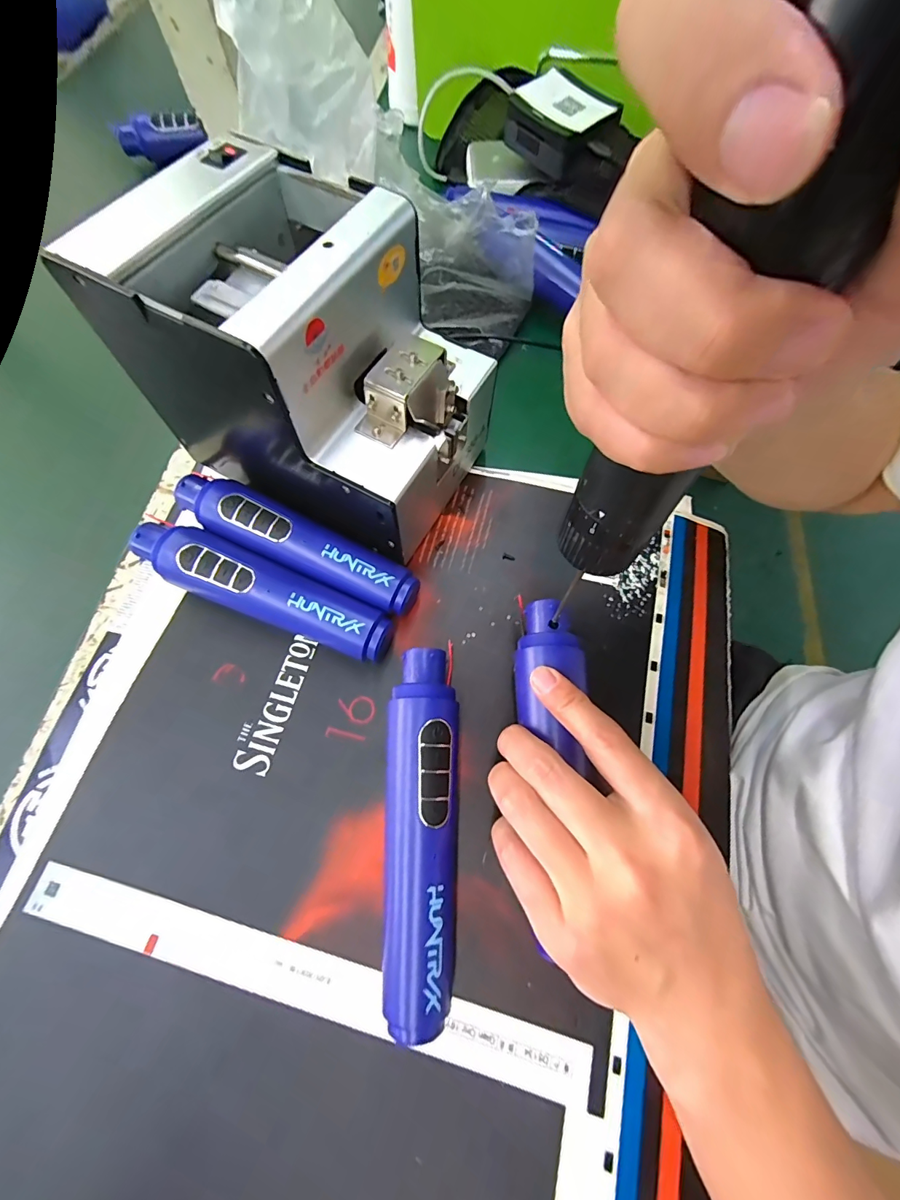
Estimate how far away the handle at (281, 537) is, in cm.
28.7
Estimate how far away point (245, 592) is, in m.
0.257
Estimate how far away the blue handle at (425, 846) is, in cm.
23.0
